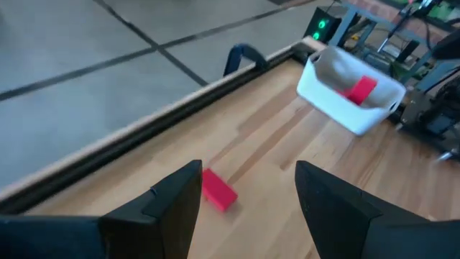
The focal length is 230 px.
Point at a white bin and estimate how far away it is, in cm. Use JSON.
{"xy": [334, 70], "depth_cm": 59.0}
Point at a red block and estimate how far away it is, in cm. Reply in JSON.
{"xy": [219, 193], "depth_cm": 32.1}
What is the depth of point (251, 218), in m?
0.322
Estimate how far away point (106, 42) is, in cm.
192.3
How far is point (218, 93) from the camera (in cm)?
46.1
